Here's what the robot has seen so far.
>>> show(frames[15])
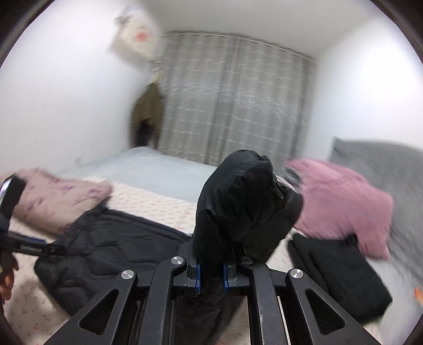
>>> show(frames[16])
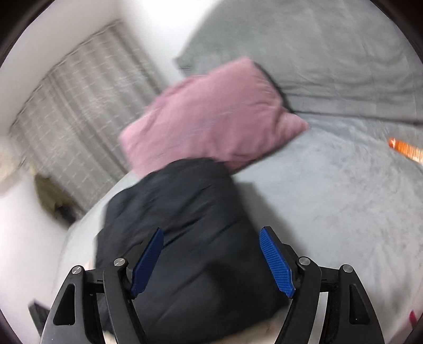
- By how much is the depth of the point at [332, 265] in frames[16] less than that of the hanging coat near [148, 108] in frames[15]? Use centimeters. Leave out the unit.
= 188.7
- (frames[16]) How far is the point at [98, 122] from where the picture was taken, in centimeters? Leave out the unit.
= 185.5
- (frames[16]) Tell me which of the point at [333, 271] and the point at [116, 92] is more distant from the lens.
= point at [116, 92]
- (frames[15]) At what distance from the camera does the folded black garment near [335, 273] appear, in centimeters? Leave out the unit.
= 28.9
